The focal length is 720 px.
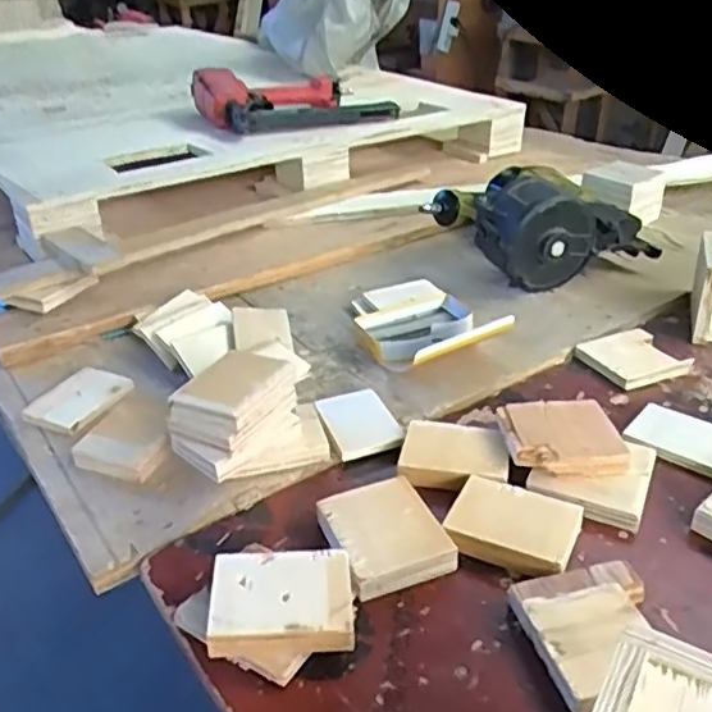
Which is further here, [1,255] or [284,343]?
[1,255]

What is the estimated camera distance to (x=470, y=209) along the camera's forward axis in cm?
90.6

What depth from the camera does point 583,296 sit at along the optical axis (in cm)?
88.7

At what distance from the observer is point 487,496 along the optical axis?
1.832 feet

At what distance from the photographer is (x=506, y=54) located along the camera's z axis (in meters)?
2.518

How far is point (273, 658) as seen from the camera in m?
0.442

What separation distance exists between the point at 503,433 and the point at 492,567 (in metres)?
0.128

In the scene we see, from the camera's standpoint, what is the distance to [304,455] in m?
0.622

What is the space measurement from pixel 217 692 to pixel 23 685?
92.6 centimetres

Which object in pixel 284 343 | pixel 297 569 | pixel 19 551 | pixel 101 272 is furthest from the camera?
pixel 19 551

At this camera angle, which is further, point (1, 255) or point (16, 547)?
point (16, 547)

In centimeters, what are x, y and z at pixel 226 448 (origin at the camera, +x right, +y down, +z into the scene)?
(-10.3, 7.4, 57.2)

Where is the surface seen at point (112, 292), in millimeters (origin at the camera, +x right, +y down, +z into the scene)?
(-291, -76, 860)

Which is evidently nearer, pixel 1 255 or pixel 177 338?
pixel 177 338

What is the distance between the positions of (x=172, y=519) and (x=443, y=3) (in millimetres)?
2464

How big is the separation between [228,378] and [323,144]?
63.6 centimetres

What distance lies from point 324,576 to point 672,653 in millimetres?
214

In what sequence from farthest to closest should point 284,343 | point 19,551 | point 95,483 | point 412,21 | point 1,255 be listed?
point 412,21 → point 19,551 → point 1,255 → point 284,343 → point 95,483

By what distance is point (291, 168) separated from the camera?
1.138m

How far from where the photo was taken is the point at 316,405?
0.687 meters

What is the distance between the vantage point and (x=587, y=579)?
49.0 centimetres

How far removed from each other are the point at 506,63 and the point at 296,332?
2084 millimetres

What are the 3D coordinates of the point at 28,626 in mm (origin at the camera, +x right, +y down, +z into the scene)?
(-562, 465, 1239)
